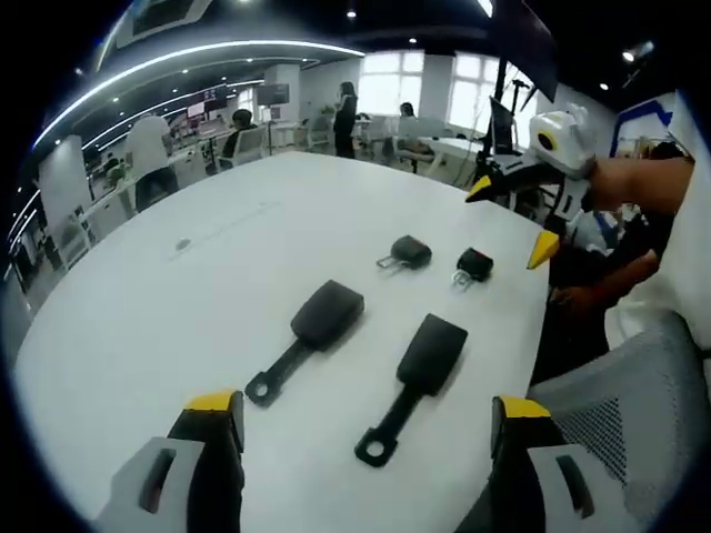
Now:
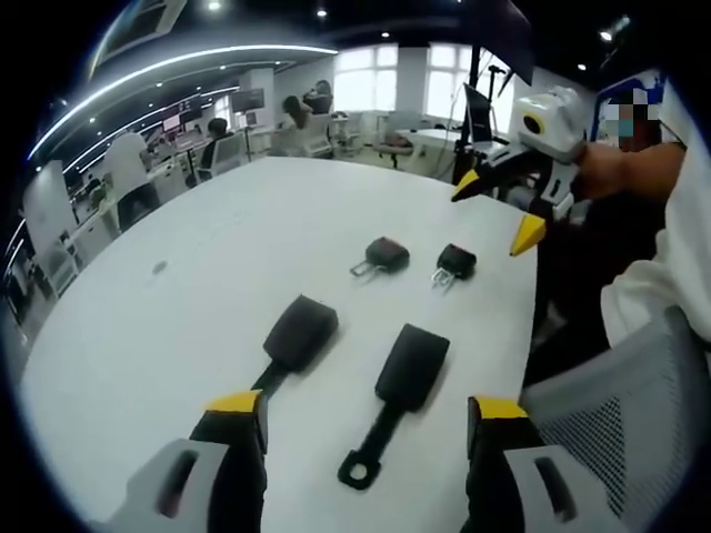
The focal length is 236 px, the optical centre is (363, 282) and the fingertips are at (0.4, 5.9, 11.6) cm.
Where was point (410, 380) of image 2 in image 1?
[429, 366]
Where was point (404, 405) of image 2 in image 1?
[423, 389]
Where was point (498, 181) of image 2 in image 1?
[510, 189]
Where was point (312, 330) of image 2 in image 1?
[340, 312]
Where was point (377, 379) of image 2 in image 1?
[399, 362]
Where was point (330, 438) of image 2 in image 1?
[351, 414]
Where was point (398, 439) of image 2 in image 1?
[415, 419]
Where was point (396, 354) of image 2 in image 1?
[417, 341]
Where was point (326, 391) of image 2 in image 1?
[349, 370]
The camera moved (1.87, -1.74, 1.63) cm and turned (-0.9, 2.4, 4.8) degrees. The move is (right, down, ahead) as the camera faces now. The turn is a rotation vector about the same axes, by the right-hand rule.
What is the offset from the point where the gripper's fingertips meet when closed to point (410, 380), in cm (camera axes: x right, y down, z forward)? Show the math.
Match in image 1: (429, 366)
Lens distortion: too large to triangulate
Depth ≈ 18.5 cm
Right of the camera ≈ 3.9 cm
Down from the camera ≈ 8.3 cm
Offset = (right, down, depth) - fingertips = (3.9, 8.3, 18.5) - (0.4, 5.9, 11.6) = (3.5, 2.4, 6.9) cm
Between the fingers? no
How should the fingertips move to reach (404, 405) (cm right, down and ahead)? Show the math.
Match in image 1: (423, 389)
Lens distortion: too large to triangulate
Depth ≈ 17.9 cm
Right of the camera ≈ 3.5 cm
Down from the camera ≈ 10.5 cm
Offset = (right, down, depth) - fingertips = (3.5, 10.5, 17.9) - (0.4, 5.9, 11.6) = (3.1, 4.6, 6.3) cm
Between the fingers? no
